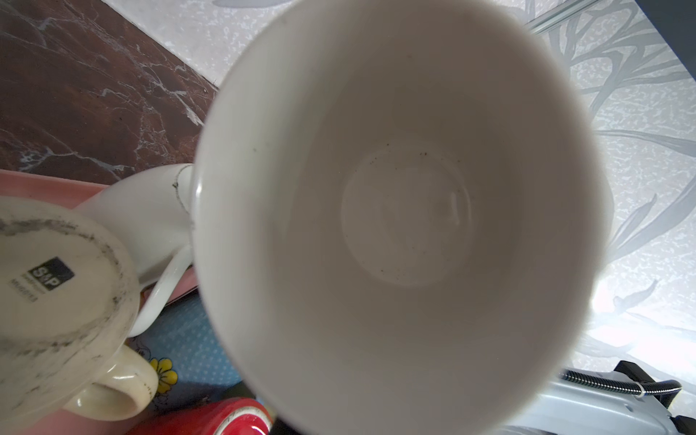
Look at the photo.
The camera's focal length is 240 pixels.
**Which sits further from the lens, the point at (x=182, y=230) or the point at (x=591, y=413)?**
Ranking the point at (x=591, y=413) and the point at (x=182, y=230) by depth, the farther comes out as the point at (x=591, y=413).

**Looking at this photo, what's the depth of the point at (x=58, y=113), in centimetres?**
From the look of it, the point at (x=58, y=113) is 21.1cm from the camera.

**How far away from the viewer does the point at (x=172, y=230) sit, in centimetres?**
From the look of it, the point at (x=172, y=230) is 16.6cm from the camera.

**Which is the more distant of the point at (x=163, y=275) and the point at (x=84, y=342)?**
Of the point at (x=163, y=275) and the point at (x=84, y=342), the more remote from the camera is the point at (x=163, y=275).

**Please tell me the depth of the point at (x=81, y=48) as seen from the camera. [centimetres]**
The point at (x=81, y=48) has a depth from the camera of 25.2cm.

